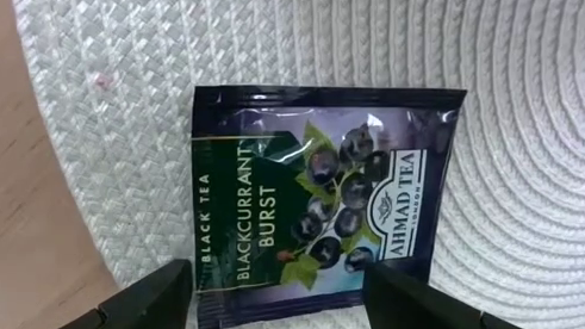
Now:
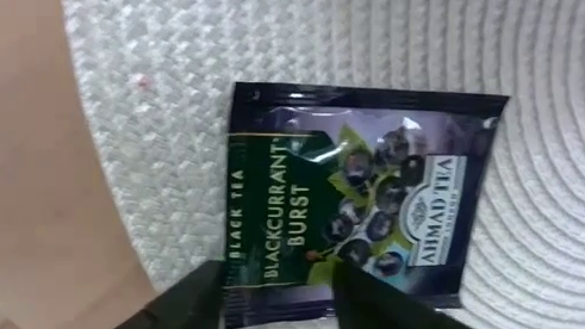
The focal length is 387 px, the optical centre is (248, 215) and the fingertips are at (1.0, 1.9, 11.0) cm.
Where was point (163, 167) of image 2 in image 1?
[125, 167]
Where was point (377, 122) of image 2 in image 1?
[340, 119]
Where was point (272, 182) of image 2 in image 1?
[240, 185]
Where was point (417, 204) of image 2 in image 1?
[383, 199]
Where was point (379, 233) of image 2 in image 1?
[347, 229]
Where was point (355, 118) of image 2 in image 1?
[318, 117]
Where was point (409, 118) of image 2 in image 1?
[371, 115]
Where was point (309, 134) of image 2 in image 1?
[274, 135]
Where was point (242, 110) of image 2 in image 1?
[205, 113]
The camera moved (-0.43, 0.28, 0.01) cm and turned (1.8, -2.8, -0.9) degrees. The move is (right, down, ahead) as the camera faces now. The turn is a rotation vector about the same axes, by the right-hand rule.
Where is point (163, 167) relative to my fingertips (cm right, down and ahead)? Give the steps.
Match in image 1: (125, 167)
Lens distortion: small
Corrected for the turn = (125, 167) rotated by (-1.8, 2.8, 0.9) degrees = (147, 178)
Shift in x = 147 - 163 = -16 px
Pixels from centre = 147 - 248 = -101 px
Depth = (focal length * move right - pixels from centre * move ahead) / shift = (387 * (-0.43) - (-101) * 0.01) / (-16) = (-166.41 - (-1.01)) / (-16) = -165.4 / (-16) = 10.3 cm
Right of the camera = (x - centre x) * depth / focal length = (163 - 248) * 10.3 / 387 = -2.3 cm
Down from the camera = (y - centre y) * depth / focal length = (167 - 215) * 10.3 / 387 = -1.3 cm
Offset = (right, down, depth) - fingertips = (-2.3, -1.3, 10.3) - (1.0, 1.9, 11.0) = (-3.3, -3.2, -0.7) cm
Is that point where the fingertips would close? no
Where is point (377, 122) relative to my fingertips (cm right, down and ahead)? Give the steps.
Match in image 1: (340, 119)
Lens distortion: small
Corrected for the turn = (340, 119) rotated by (-1.8, 2.8, 0.9) degrees = (361, 132)
Shift in x = 361 - 377 = -16 px
Pixels from centre = 361 - 248 = 113 px
Depth = (focal length * move right - pixels from centre * move ahead) / shift = (387 * (-0.43) - 113 * 0.01) / (-16) = (-166.41 - 1.13) / (-16) = -167.54 / (-16) = 10.5 cm
Right of the camera = (x - centre x) * depth / focal length = (377 - 248) * 10.5 / 387 = 3.5 cm
Down from the camera = (y - centre y) * depth / focal length = (122 - 215) * 10.5 / 387 = -2.5 cm
Offset = (right, down, depth) - fingertips = (3.5, -2.5, 10.5) - (1.0, 1.9, 11.0) = (2.5, -4.4, -0.5) cm
Is that point where the fingertips would close? no
